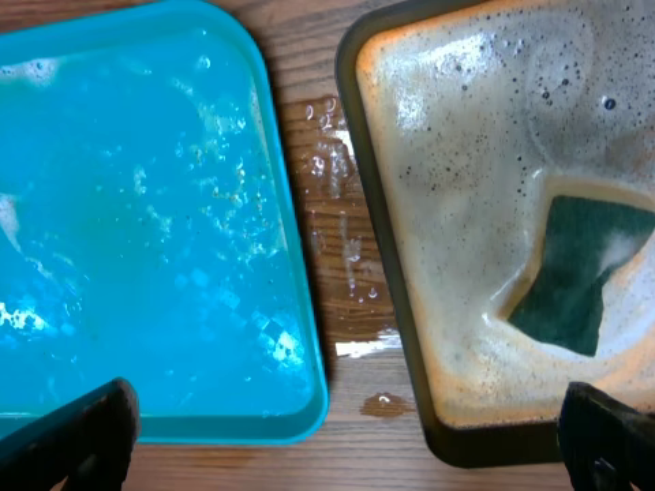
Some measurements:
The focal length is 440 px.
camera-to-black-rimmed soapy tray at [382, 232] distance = 263 mm
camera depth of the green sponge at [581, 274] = 230 mm
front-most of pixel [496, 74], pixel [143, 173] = pixel [496, 74]
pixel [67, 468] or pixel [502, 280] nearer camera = pixel [67, 468]
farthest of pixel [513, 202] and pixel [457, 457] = pixel [457, 457]
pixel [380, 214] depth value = 261 mm
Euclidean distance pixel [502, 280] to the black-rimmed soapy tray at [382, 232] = 78 mm
